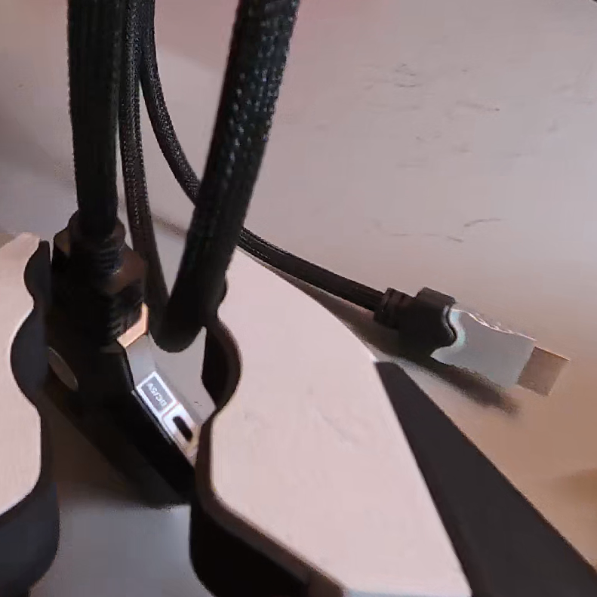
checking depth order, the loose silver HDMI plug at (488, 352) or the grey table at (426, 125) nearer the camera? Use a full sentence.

Weighing the loose silver HDMI plug at (488, 352) against the grey table at (426, 125) for camera distance, the nearer is the loose silver HDMI plug.

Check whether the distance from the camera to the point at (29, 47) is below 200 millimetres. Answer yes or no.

No

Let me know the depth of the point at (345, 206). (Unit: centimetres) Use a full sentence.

The point at (345, 206) sits 27.2 centimetres from the camera.

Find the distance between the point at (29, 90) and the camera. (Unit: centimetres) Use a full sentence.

The point at (29, 90) sits 29.5 centimetres from the camera.

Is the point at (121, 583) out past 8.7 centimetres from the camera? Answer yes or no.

Yes

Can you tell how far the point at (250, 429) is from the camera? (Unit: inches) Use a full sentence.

Seen from the camera, the point at (250, 429) lies at a depth of 3.3 inches.

